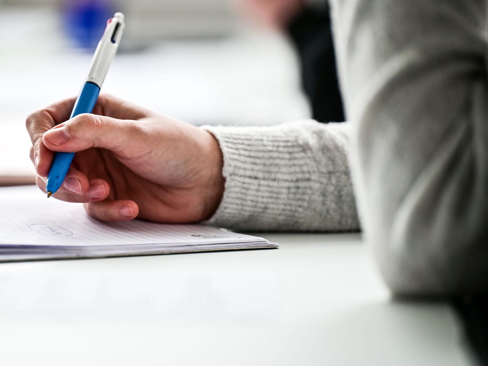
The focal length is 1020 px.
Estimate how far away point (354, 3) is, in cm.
57.1
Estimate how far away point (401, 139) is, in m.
0.55
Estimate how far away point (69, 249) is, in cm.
62.6
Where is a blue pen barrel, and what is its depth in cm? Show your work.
Position in the image: (66, 156)
Endpoints: (50, 191), (92, 84)
Size in the image = √((92 - 50)² + (191 - 84)²) = 115 px
Actual size ≈ 7.5 cm
Distance = focal length × actual size / size in the image = 1020 × 7.5 / 115 = 66.5 cm
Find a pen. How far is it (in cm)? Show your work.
Position in the image: (88, 94)
Endpoints: (47, 197), (121, 13)
Size in the image = √((121 - 47)² + (197 - 13)²) = 198 px
Actual size ≈ 13.6 cm
Distance = focal length × actual size / size in the image = 1020 × 13.6 / 198 = 70.1 cm
